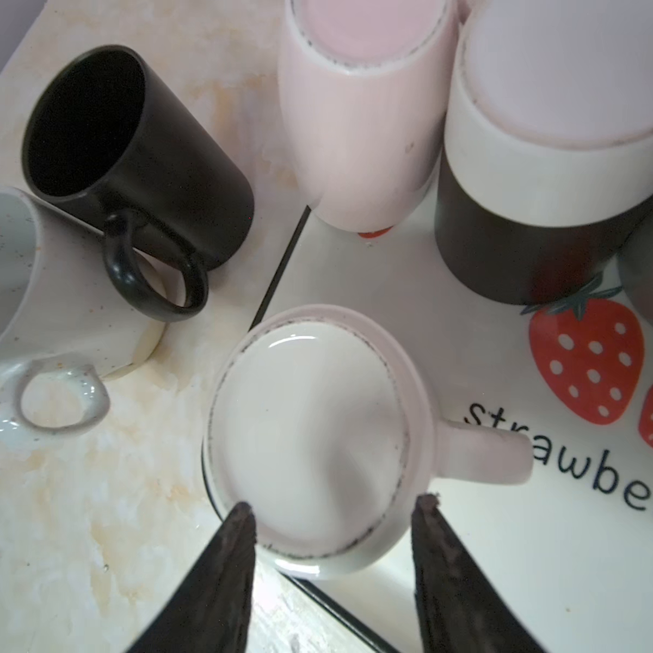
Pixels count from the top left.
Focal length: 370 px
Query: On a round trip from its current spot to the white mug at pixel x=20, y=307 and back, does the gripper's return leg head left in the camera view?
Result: no
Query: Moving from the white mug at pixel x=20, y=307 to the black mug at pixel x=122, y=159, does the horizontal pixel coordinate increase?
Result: yes
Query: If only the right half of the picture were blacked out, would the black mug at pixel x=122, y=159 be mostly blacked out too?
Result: no
